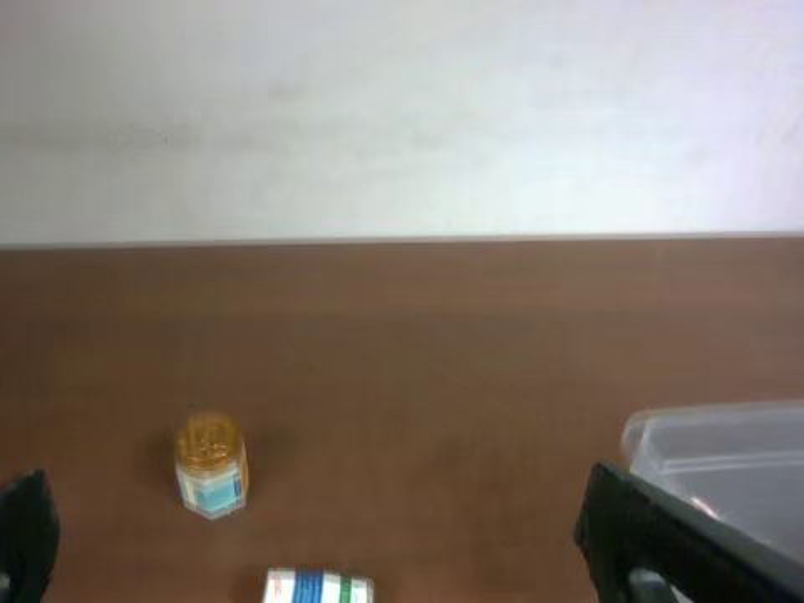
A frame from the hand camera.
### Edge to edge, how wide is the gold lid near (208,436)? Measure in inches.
Looks like 1.5 in.

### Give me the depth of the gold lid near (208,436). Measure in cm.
Roughly 32.1 cm from the viewpoint.

